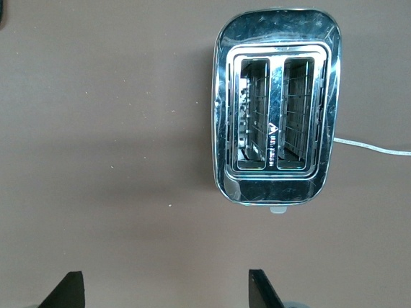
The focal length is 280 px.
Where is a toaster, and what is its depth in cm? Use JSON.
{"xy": [277, 107], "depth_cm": 34.7}
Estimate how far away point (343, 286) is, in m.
0.600
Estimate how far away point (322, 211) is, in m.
0.560
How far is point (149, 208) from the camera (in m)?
0.597
